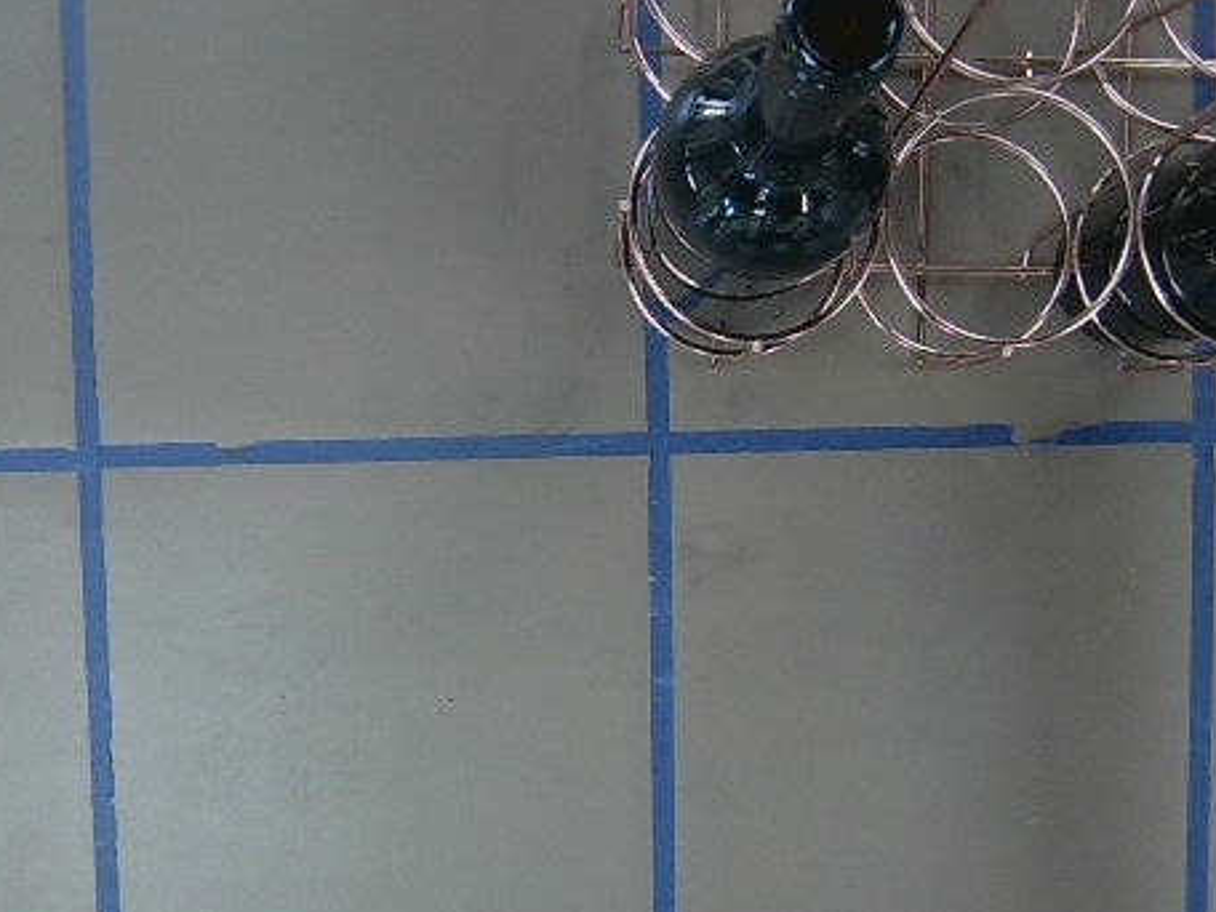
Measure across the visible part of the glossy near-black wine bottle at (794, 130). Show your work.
True size ~ 6.5 cm
Opposite edges: (726, 49), (870, 221)
Size in the image = sqrt((870 - 726)**2 + (221 - 49)**2) = 224 px
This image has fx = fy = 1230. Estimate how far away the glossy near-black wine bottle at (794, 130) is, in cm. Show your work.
Depth = focal length * true size / size in the image = 1230 * 6.5 / 224 = 35.7 cm
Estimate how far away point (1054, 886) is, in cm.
54.7
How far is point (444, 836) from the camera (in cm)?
54.1
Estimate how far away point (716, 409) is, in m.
0.53
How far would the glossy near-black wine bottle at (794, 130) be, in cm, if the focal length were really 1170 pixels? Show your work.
Depth = focal length * true size / size in the image = 1170 * 6.5 / 224 = 34.0 cm
